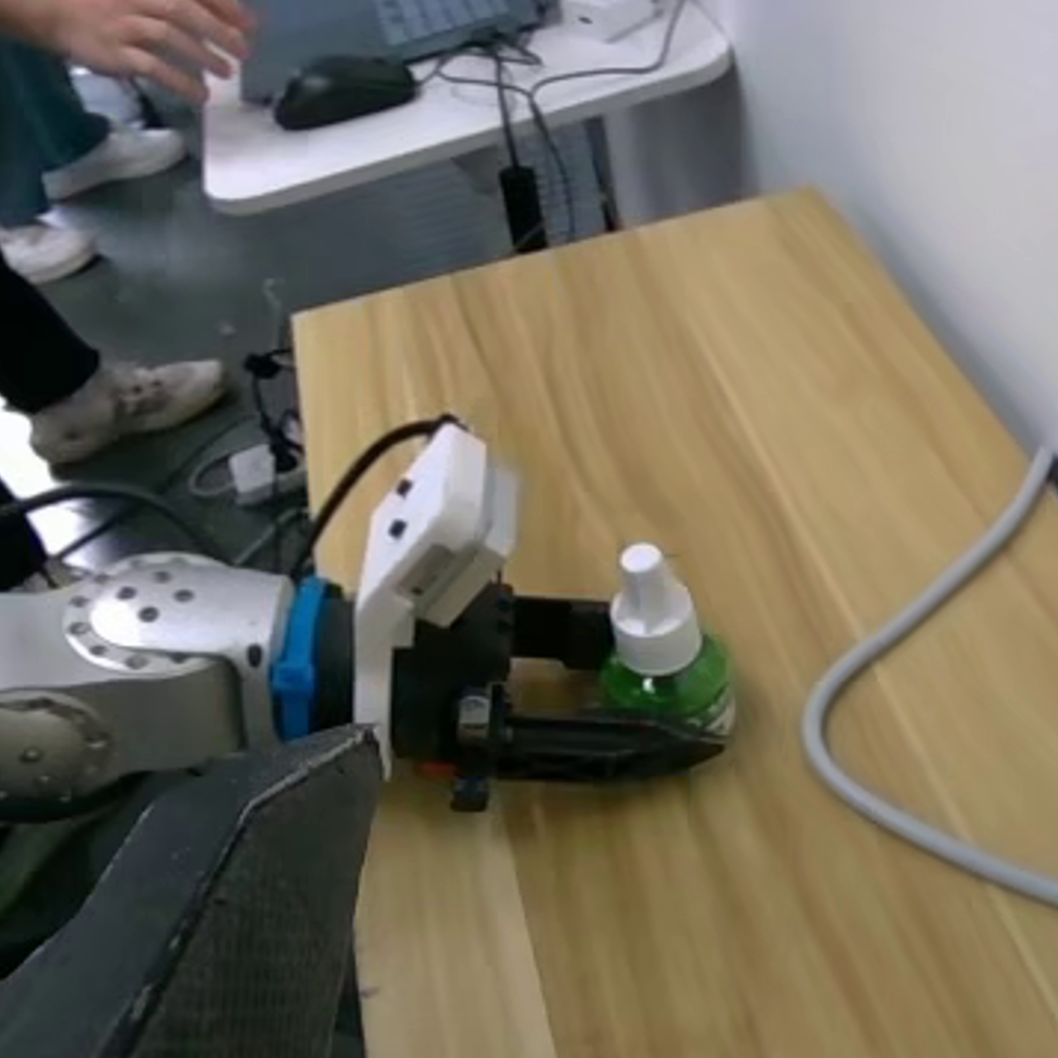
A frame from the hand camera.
teleop here, will the white cap fit between the pads at 10 mm open? True or false?
false
What is the real-world size of the white cap at its longest (millimetres)? Just the number.
42
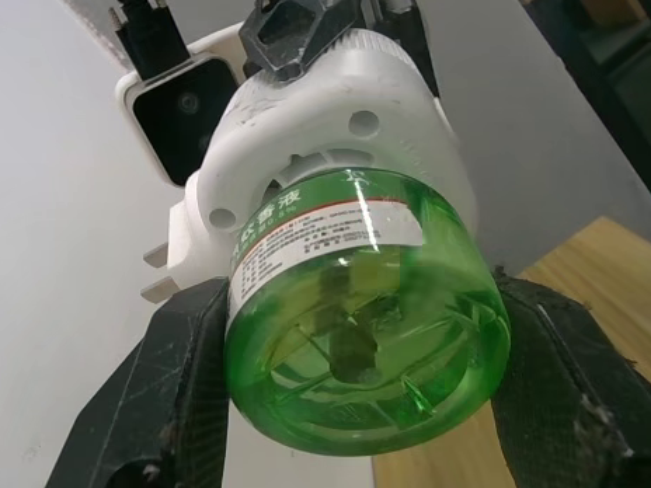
teleop here, will the bottle fit between the pads at 60 mm open? True or false?
true
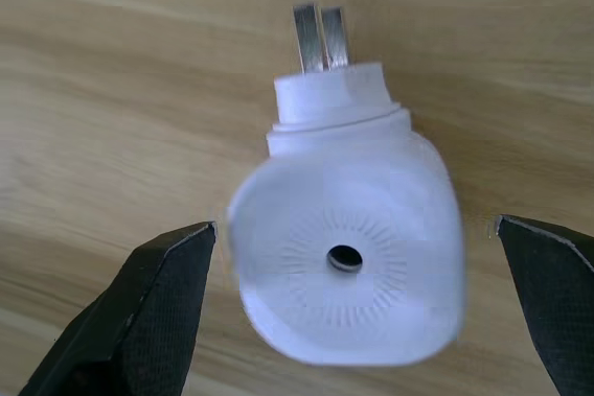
teleop here, will the white mosquito repellent heater fit between the pads at 20 mm open? True or false?
false
